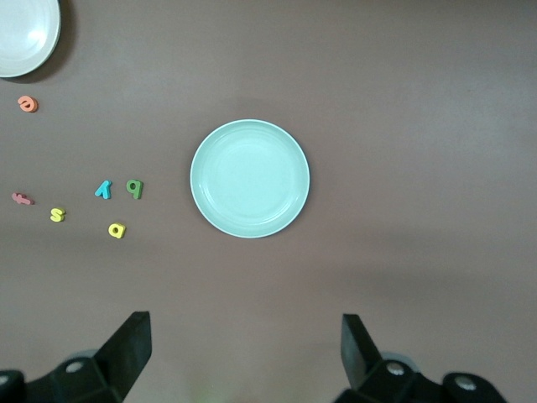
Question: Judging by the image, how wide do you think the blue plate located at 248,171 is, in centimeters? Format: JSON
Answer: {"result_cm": 19.7}

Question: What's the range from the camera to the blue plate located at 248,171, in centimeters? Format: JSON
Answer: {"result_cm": 55.7}

